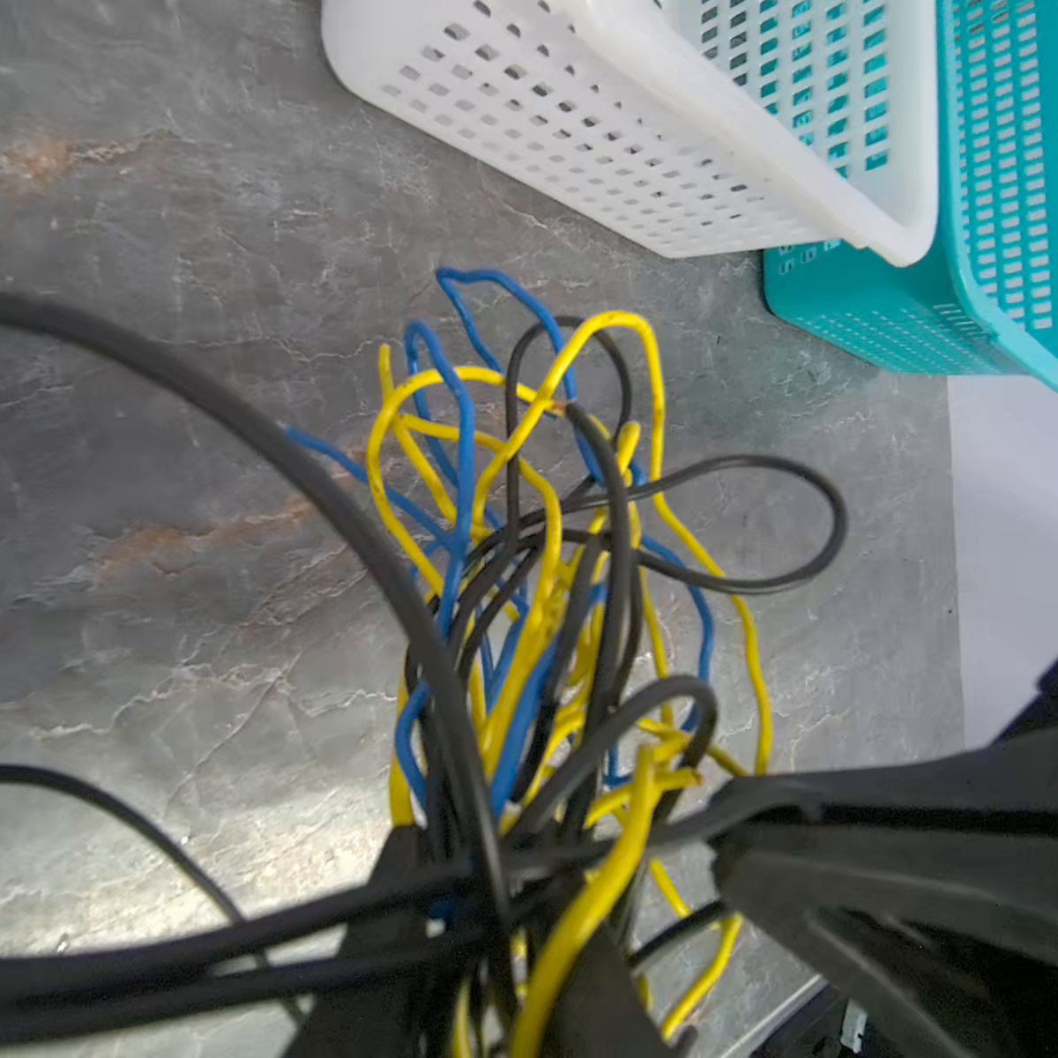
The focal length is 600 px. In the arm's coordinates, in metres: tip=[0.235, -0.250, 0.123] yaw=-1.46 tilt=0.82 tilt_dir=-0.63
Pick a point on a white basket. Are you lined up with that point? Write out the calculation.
White basket: at (602, 104)
Spot straight below the gripper: (247, 731)
Offset right in the picture ≈ 0.075 m
Offset up in the picture ≈ 0.176 m
Picture right, in the arm's axes = (cos(yaw), sin(yaw)) = (cos(-1.46), sin(-1.46)) = (0.111, -0.994)
Picture up, in the arm's axes = (-sin(yaw), cos(yaw)) = (0.994, 0.111)
Move = offset right * picture right + offset up * picture up = 0.075 * (0.111, -0.994) + 0.176 * (0.994, 0.111) = (0.183, -0.055) m
New position = tip + move = (0.235, -0.250) + (0.183, -0.055) = (0.418, -0.305) m
Distance to move = sqrt(0.183^2 + (-0.055)^2) = 0.191 m
Lined up (within 0.02 m)? 0.191 >= 0.02, so no
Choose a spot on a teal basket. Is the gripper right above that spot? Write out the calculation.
Teal basket: at (978, 310)
Spot straight below the gripper: (247, 731)
Offset right in the picture ≈ 0.287 m
Offset up in the picture ≈ 0.157 m
Picture right, in the arm's axes = (cos(yaw), sin(yaw)) = (cos(-1.46), sin(-1.46)) = (0.111, -0.994)
Picture up, in the arm's axes = (-sin(yaw), cos(yaw)) = (0.994, 0.111)
Move = offset right * picture right + offset up * picture up = 0.287 * (0.111, -0.994) + 0.157 * (0.994, 0.111) = (0.188, -0.268) m
New position = tip + move = (0.235, -0.250) + (0.188, -0.268) = (0.423, -0.518) m
Distance to move = sqrt(0.188^2 + (-0.268)^2) = 0.327 m
Lined up (within 0.02 m)? 0.327 >= 0.02, so no
